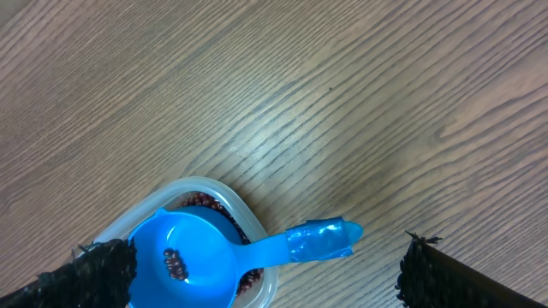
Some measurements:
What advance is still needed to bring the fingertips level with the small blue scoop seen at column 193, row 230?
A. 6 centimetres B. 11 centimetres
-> B
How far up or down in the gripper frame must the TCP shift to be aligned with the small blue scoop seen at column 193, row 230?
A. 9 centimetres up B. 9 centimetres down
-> B
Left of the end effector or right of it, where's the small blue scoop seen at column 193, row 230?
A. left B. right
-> A
